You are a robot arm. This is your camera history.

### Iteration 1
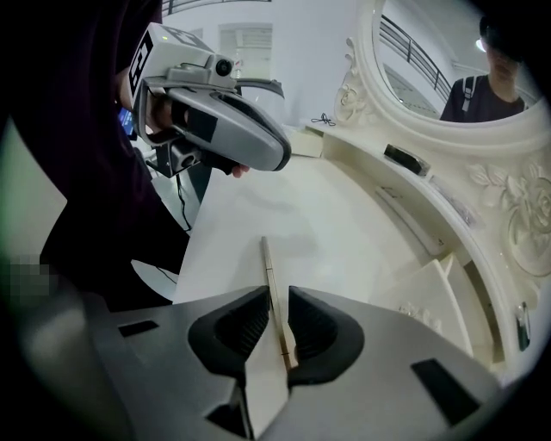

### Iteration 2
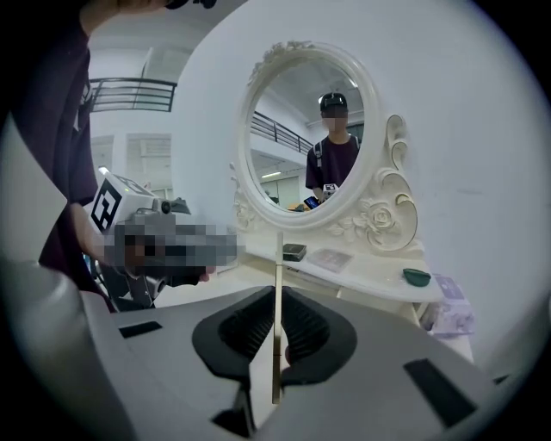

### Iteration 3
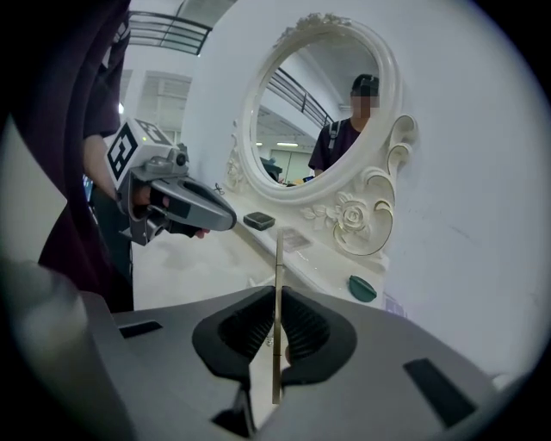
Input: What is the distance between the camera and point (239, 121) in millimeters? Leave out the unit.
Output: 452
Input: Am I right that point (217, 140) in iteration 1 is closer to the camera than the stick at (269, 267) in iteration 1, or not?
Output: Yes
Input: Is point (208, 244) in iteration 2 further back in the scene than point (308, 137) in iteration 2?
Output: No
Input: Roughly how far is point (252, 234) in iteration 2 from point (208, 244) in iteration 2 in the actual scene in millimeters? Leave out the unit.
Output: 430
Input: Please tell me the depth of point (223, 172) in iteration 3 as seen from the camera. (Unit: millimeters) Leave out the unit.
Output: 613
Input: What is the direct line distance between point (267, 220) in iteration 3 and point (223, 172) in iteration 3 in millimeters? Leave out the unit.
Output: 455
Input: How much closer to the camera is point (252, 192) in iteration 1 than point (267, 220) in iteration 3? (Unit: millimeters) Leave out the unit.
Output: 110
